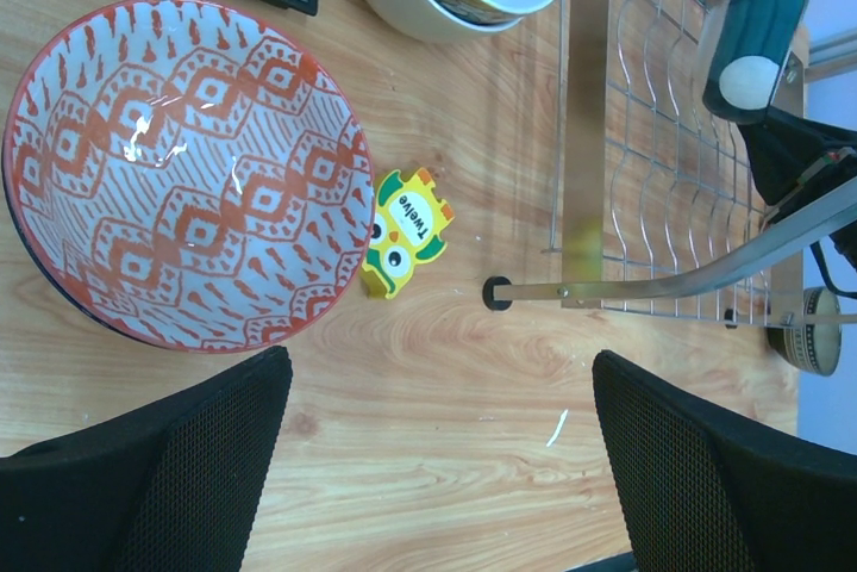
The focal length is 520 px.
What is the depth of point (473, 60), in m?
0.341
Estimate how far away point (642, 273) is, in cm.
47.0
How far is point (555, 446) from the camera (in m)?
0.388
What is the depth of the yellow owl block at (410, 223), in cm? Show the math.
Real span ≈ 7.3 cm
Edges: (396, 295), (422, 169)
Span in the image = sqrt((422 - 396)^2 + (295 - 169)^2) = 129 px
Depth = focal length * real span / span in the image = 520 * 7.3 / 129 = 29.4 cm
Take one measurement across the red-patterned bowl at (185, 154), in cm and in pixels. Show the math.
Real span ≈ 11.5 cm
Edges: (4, 176), (371, 176)
Span in the image = 371 - 4 = 367 px
